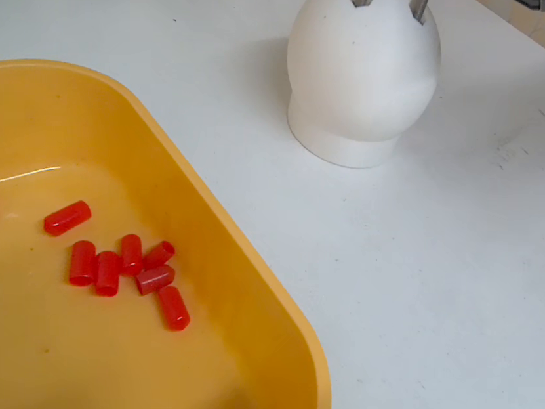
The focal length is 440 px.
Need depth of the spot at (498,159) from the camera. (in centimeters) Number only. 39.8
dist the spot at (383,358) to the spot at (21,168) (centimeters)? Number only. 23.7
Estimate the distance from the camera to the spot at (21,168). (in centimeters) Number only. 28.5
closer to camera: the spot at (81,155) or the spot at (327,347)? spot at (327,347)
